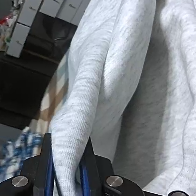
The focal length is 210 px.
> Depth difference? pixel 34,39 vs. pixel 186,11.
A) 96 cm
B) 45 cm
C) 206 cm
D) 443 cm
C) 206 cm
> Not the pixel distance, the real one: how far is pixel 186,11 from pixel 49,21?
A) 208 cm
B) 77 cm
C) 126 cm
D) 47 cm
A) 208 cm
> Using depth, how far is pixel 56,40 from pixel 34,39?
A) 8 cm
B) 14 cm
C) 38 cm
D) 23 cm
C) 38 cm
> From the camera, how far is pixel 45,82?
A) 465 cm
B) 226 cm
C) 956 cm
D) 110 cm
B) 226 cm
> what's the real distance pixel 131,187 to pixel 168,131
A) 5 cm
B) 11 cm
B) 11 cm
